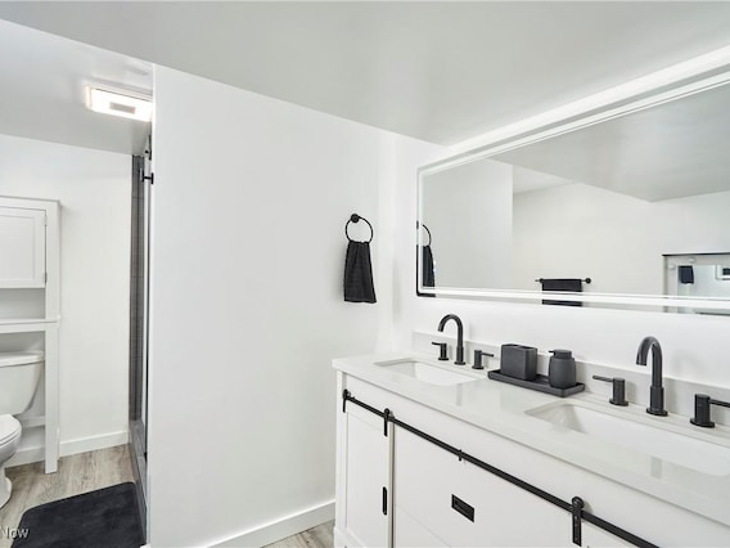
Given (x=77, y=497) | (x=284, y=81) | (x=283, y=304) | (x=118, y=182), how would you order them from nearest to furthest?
1. (x=284, y=81)
2. (x=283, y=304)
3. (x=77, y=497)
4. (x=118, y=182)

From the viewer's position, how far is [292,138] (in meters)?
2.12

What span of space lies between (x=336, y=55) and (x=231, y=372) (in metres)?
1.49

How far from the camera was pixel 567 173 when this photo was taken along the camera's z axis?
1.54 meters

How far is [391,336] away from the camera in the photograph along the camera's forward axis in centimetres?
245

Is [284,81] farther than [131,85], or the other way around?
[131,85]

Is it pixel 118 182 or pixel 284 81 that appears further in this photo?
pixel 118 182

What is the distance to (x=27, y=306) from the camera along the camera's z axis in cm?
290

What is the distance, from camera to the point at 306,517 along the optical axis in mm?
2130

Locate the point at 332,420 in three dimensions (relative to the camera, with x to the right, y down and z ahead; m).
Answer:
(-0.19, 0.83, 2.24)

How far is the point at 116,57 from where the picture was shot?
1.84 m

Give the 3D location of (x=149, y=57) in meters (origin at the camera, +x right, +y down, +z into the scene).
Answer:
(-0.60, -0.61, 1.11)

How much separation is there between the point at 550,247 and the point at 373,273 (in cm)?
107

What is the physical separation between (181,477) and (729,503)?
1922 mm

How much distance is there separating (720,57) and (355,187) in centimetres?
164

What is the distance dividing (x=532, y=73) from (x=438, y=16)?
1.38 feet

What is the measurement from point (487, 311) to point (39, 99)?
272cm

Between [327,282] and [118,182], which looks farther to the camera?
[118,182]

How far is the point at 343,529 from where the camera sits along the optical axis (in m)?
1.81

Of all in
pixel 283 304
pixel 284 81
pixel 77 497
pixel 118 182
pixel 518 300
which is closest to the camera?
pixel 284 81

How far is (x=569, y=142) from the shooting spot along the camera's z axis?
57.7 inches

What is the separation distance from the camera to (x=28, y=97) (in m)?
2.22

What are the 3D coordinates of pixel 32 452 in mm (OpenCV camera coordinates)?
(-2437, 1307, 2907)
